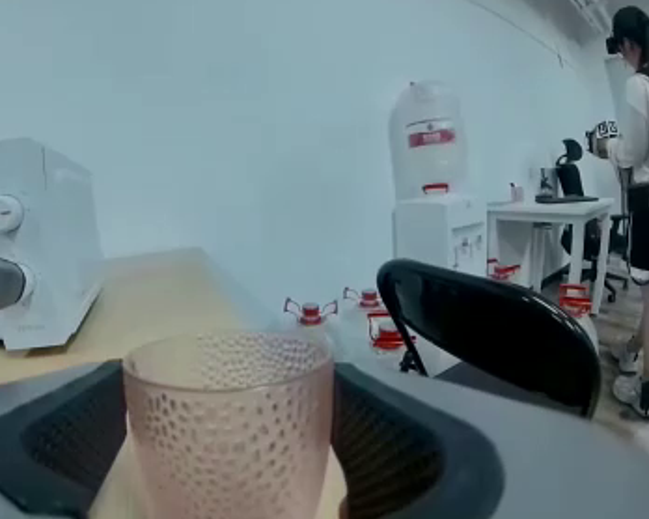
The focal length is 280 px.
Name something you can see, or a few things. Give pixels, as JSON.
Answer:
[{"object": "cup", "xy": [230, 471]}]

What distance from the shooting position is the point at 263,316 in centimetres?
106.8

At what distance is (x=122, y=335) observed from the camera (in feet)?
0.950

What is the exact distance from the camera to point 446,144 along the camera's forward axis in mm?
1076

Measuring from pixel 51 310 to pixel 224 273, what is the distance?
0.758m

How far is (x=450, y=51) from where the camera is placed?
137.2 cm

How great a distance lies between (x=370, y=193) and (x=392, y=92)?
1.601ft

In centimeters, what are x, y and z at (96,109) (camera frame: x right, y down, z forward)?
(-72.0, -49.1, 63.1)

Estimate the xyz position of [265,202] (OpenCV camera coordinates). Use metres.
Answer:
(-0.206, -0.204, 0.989)

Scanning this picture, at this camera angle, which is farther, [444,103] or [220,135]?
[444,103]

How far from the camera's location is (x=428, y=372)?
77.0 centimetres

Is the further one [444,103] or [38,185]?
[444,103]

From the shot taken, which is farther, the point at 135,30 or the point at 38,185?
the point at 135,30

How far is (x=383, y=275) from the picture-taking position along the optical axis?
1.868 ft

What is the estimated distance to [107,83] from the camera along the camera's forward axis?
629mm

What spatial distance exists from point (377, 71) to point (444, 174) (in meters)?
0.538

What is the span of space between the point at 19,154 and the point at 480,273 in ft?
4.716

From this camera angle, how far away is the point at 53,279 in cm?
20.4
